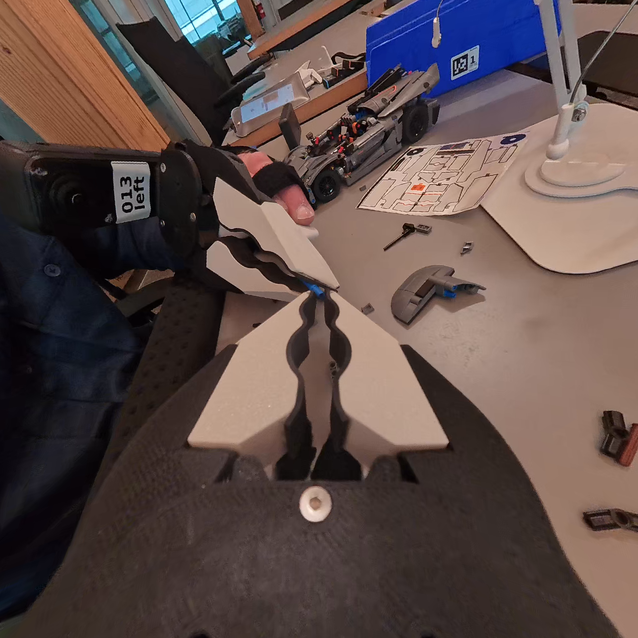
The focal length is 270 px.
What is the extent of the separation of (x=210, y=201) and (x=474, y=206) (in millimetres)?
250

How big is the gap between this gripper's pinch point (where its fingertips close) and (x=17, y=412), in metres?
0.32

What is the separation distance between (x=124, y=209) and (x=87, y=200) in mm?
27

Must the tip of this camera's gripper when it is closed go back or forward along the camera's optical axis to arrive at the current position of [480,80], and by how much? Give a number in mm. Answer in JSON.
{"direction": "forward", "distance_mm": 300}

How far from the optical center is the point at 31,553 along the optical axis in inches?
10.49

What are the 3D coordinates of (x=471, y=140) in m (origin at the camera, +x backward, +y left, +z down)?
(-0.353, -0.201, -0.235)

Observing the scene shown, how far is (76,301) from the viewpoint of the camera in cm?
32.5

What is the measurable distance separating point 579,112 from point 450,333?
277 mm

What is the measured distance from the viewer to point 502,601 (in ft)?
0.13

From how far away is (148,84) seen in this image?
369.3 cm

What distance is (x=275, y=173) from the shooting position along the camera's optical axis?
0.18m

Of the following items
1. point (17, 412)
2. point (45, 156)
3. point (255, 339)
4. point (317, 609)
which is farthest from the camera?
point (17, 412)

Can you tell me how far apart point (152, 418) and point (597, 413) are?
22.5 cm

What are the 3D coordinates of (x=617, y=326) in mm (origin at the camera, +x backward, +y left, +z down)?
(-176, -197, 5)

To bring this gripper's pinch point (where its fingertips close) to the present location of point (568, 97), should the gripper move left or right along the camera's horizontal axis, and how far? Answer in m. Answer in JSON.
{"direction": "right", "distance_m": 0.249}

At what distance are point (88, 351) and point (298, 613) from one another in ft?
1.31

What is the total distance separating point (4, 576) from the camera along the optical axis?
0.26 meters

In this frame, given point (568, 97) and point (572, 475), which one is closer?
point (572, 475)

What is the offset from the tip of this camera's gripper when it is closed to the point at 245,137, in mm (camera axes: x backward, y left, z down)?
(-545, 191, -458)

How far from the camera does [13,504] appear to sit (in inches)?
9.41

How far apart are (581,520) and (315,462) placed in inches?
5.90

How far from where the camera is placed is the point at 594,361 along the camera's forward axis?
0.560 ft

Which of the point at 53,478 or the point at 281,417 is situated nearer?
the point at 281,417

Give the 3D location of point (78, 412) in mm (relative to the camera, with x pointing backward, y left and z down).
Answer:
(-300, 269, 105)

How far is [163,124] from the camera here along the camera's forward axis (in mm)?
3772

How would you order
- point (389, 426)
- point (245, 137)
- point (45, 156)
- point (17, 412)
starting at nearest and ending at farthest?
point (389, 426) < point (45, 156) < point (17, 412) < point (245, 137)
